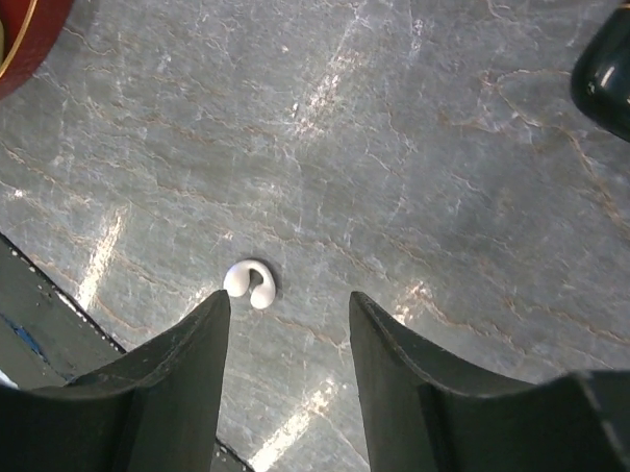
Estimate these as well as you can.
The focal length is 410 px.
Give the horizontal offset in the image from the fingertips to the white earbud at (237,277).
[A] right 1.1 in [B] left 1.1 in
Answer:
B
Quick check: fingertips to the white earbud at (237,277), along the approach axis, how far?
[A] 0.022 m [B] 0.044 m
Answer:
B
